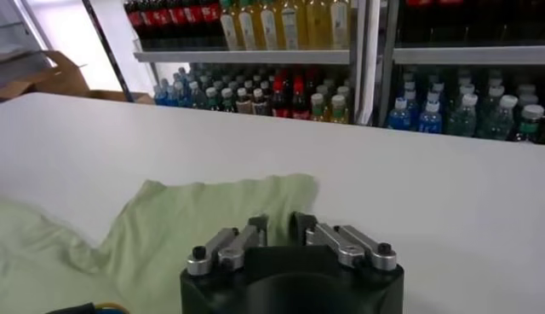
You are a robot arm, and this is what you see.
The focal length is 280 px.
Q1. Quick one: depth of the shirt at (x=196, y=222)?
A1. 9.2 in.

Q2. Can you tell me whether pixel (x=483, y=218) or pixel (x=431, y=75) is closer to the camera?
A2. Pixel (x=483, y=218).

Q3. From where this photo was taken, how far away is pixel (x=11, y=135)?
A3. 17.2 in.

Q4. Camera-wise, pixel (x=343, y=102) or pixel (x=75, y=60), which is closer?
A4. Pixel (x=343, y=102).

Q5. Can you tell how far pixel (x=43, y=192) is from the camera?
A5. 11.8 in.

Q6. depth from camera for pixel (x=43, y=51)
A6. 90.5 in.

